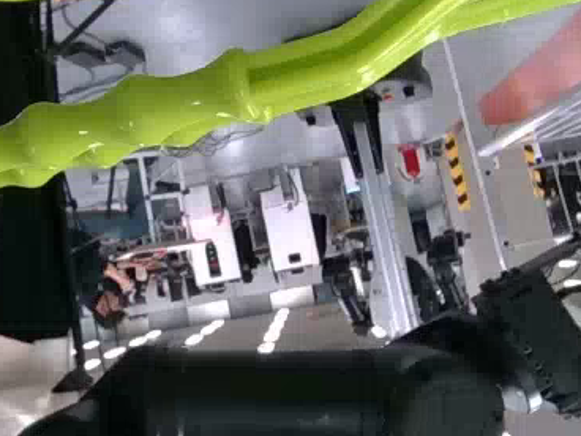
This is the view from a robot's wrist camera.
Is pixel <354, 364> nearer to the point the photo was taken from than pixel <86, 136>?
Nope

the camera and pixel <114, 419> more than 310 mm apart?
Yep

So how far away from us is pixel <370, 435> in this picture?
438 mm

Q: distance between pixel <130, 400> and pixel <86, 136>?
361 mm

